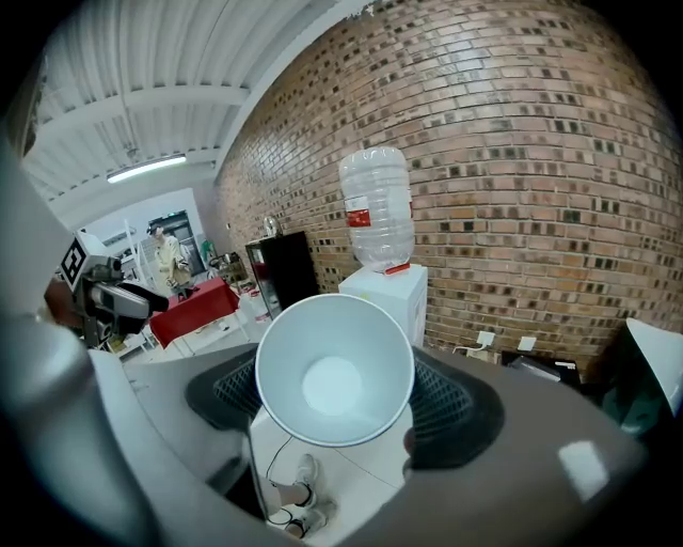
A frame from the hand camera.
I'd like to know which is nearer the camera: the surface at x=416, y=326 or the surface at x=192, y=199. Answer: The surface at x=416, y=326.
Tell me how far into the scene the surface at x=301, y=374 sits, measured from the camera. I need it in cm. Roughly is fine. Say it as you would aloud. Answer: Nine centimetres.
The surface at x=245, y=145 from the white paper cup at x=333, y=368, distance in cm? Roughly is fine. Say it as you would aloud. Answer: Two hundred thirty centimetres.
